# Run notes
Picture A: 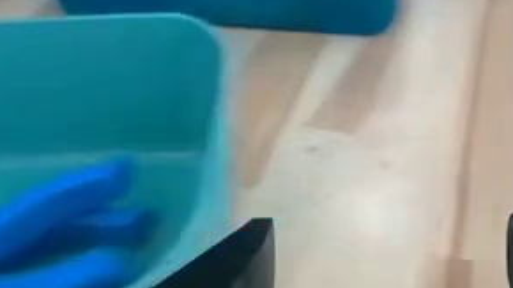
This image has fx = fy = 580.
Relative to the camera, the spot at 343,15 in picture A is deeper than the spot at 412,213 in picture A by 9.3 cm.
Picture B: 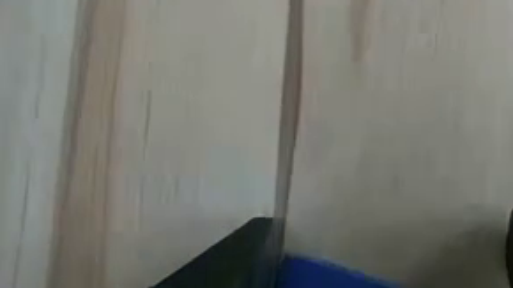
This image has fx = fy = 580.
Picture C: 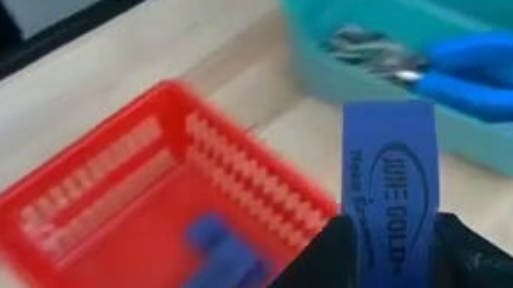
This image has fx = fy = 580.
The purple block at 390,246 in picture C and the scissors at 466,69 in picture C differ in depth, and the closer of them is the purple block.
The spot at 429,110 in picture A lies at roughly 31.7 cm from the camera.
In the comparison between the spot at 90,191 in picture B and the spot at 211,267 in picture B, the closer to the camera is the spot at 211,267 in picture B.
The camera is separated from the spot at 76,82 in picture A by 29.8 cm.
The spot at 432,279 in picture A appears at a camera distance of 24.4 cm.
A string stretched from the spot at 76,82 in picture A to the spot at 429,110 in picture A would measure 18.5 cm.
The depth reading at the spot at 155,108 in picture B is 11.0 cm.
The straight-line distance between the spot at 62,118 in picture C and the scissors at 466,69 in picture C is 24.4 cm.
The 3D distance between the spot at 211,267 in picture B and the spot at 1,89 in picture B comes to 5.8 cm.
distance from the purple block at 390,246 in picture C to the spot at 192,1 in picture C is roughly 34.8 cm
